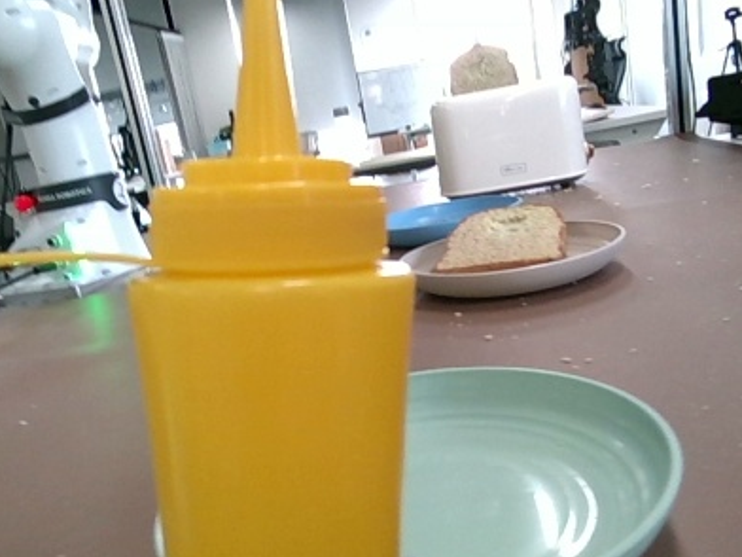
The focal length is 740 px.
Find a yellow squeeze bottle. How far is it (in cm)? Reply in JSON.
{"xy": [273, 311], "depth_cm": 8.9}
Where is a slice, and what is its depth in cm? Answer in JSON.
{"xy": [513, 235], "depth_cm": 67.4}
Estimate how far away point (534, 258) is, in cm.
61.0
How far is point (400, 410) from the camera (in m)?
0.102
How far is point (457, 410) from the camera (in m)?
0.362
